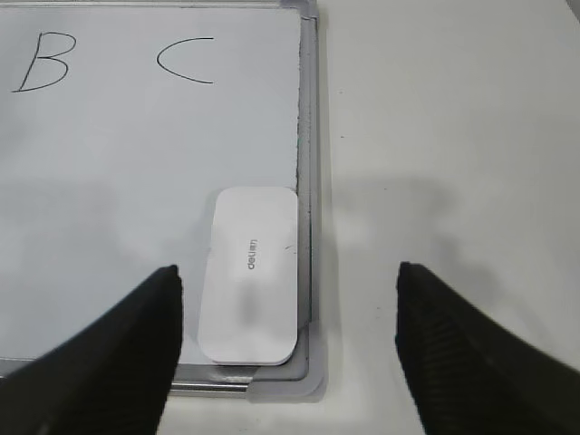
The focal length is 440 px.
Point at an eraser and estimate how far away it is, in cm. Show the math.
Position in the image: (251, 273)
Opposite edges: (205, 274), (296, 276)
Span in the image = sqrt((296 - 205)^2 + (276 - 274)^2) = 91 px
Physical span: about 6.1 cm
Depth = focal length * physical span / span in the image = 440 * 6.1 / 91 = 29.5 cm
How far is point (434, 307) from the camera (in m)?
0.094
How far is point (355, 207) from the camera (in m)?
0.369
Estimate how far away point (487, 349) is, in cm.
7.9
